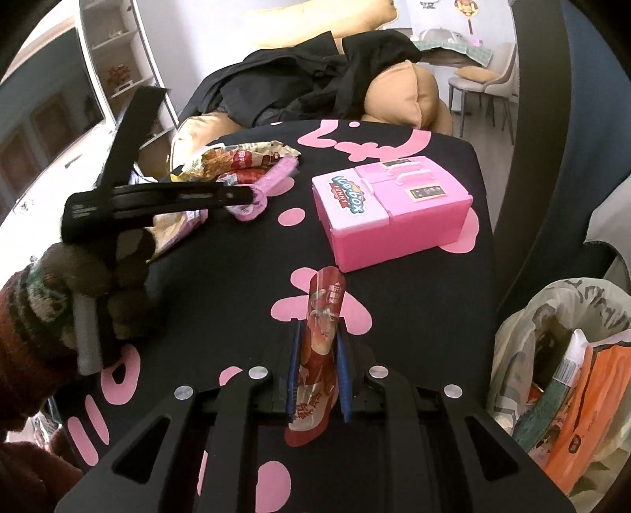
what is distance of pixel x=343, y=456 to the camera 3.9in
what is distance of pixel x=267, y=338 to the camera 6.1in
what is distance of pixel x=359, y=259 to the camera 6.7in
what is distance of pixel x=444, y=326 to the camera 5.4in
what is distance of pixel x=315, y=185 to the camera 7.2in
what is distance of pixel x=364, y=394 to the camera 2.8in
